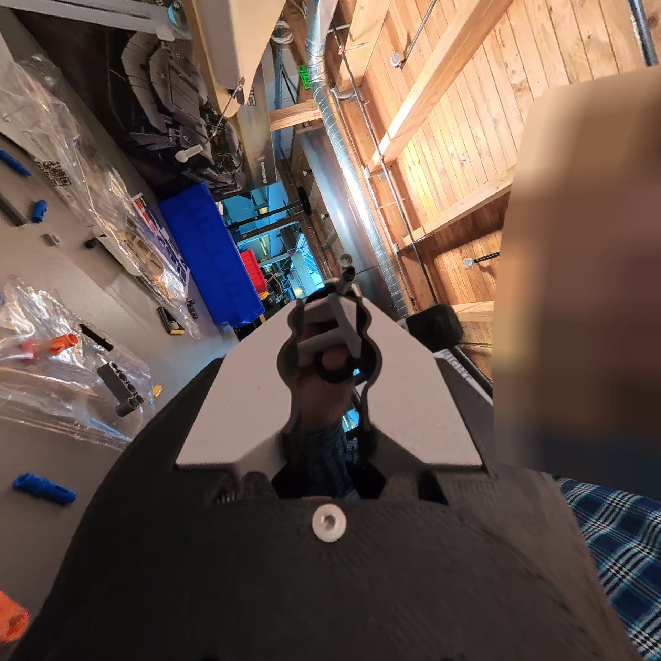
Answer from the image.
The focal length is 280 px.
What distance is point column 105, row 646 from the camera at in m? Round it. Tell me briefly. Answer: Point column 105, row 646 sits about 0.04 m away.
What distance is point column 388, row 265 from the camera at in m? Round it. Tell me briefly. Answer: Point column 388, row 265 sits about 4.16 m away.
What distance is point column 42, row 260 from the camera at in m? Round it. Tell me briefly. Answer: Point column 42, row 260 sits about 0.17 m away.
What distance is point column 156, row 191 from the camera at in m? Round it. Tell me briefly. Answer: Point column 156, row 191 sits about 0.57 m away.
